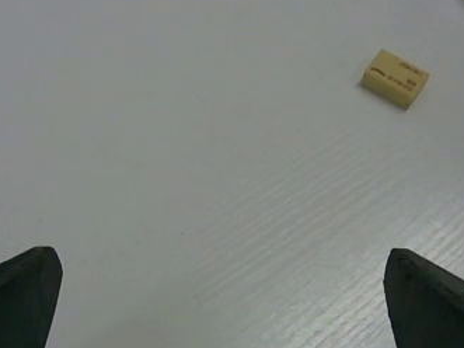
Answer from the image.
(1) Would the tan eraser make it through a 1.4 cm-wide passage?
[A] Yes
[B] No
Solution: [B]
